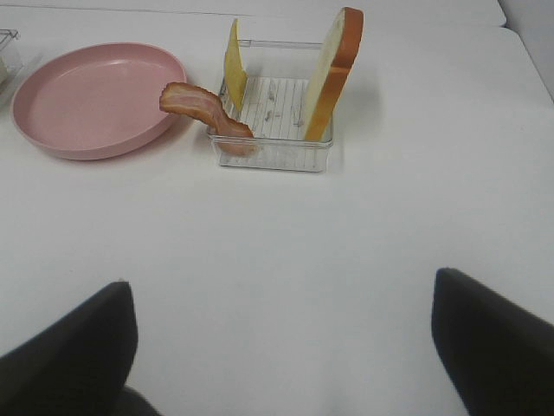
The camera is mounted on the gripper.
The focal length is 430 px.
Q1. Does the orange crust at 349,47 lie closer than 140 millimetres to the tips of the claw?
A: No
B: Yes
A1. A

